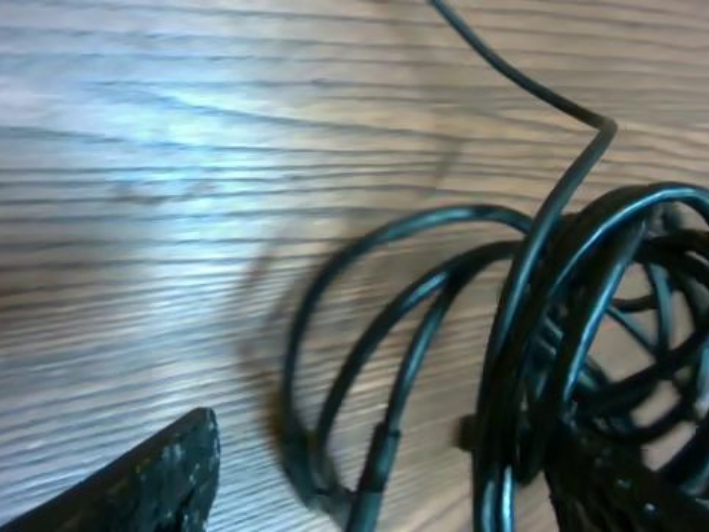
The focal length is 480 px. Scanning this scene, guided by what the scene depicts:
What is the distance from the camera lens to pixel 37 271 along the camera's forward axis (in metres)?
0.135

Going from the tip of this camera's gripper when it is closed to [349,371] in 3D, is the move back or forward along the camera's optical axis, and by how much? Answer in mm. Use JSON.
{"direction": "forward", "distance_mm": 79}

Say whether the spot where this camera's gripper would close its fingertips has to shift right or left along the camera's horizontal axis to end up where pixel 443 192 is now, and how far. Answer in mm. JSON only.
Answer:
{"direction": "right", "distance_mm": 31}

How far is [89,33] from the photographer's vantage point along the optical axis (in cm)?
13.8

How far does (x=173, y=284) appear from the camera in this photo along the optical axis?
0.151m

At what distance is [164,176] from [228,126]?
0.026 meters

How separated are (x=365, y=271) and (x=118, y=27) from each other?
10.8 cm

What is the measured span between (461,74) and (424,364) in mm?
122

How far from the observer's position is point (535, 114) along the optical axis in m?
0.221

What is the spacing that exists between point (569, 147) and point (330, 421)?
0.174 m

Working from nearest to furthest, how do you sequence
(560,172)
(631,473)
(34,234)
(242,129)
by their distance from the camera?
(631,473) < (34,234) < (242,129) < (560,172)

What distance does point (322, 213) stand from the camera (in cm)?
17.3

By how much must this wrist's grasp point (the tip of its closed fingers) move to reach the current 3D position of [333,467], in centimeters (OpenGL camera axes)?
(-1.4, -4.1, -8.4)

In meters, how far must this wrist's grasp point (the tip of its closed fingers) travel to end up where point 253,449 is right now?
0.086

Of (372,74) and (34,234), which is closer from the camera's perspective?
(34,234)

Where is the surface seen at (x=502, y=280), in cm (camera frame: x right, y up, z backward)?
(6.8, -0.6, -21.6)

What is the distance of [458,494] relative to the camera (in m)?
0.210

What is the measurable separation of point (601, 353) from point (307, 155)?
7.64 inches

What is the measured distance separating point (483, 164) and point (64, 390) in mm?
173

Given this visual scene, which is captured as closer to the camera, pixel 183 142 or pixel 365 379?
pixel 183 142

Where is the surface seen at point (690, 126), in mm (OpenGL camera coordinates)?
(212, 88, -286)

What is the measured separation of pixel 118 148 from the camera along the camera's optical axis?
14.3 centimetres

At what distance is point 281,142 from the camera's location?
16.5 cm

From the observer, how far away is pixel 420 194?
0.631 feet

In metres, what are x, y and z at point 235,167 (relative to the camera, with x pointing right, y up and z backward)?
(-0.038, 0.032, -0.158)

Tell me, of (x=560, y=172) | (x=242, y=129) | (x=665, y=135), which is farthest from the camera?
(x=665, y=135)
